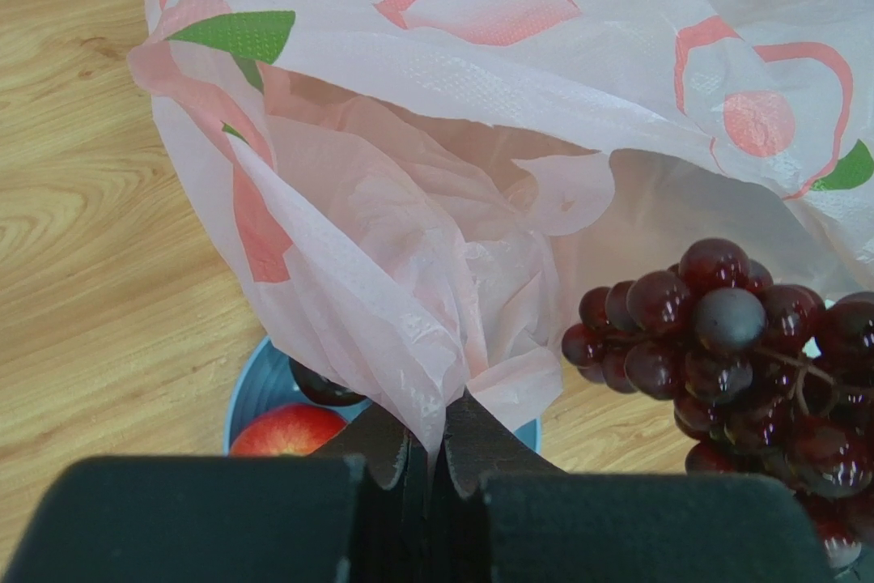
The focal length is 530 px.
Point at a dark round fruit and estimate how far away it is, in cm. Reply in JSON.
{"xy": [727, 325], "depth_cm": 15.4}
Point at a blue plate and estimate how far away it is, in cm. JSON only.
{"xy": [267, 389], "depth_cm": 33.3}
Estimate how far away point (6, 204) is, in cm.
31.8
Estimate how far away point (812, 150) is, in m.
0.174
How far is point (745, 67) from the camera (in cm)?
17.3
